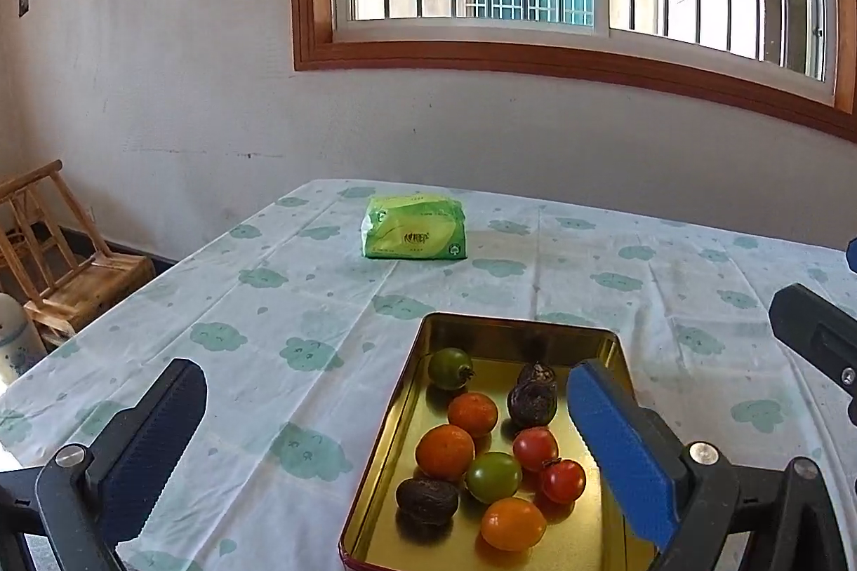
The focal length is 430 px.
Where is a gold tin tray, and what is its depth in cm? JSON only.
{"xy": [590, 560], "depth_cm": 19.4}
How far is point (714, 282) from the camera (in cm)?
47.7
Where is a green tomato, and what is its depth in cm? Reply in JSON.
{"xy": [493, 478], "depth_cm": 23.6}
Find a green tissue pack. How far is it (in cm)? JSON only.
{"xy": [422, 227], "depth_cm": 55.1}
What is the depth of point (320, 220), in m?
0.688
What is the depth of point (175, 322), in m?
0.438
